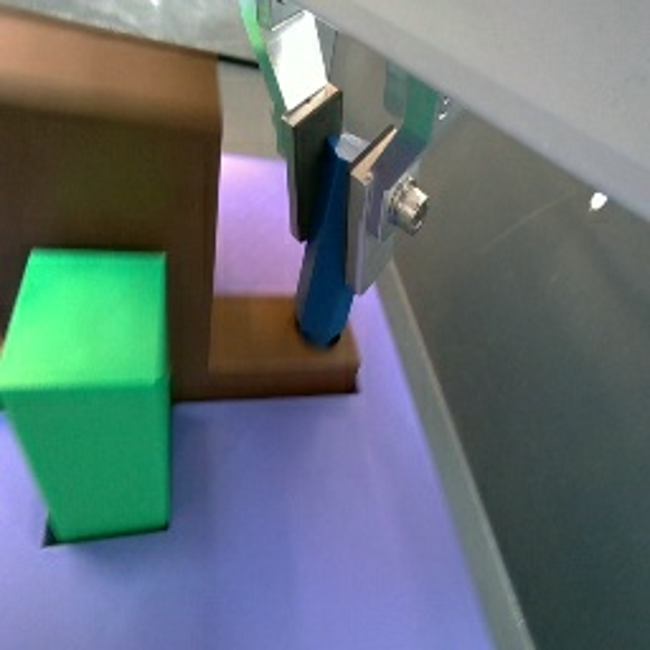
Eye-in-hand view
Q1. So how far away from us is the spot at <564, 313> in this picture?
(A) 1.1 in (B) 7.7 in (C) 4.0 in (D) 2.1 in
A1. B

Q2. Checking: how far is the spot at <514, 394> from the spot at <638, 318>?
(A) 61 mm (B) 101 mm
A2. A

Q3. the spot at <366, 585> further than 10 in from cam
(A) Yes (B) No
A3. B

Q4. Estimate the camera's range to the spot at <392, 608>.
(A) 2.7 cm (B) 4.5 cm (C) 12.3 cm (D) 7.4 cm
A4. C

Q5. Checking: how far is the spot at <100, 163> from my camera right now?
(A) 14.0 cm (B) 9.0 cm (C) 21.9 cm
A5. B

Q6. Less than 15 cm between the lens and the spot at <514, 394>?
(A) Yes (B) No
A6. B

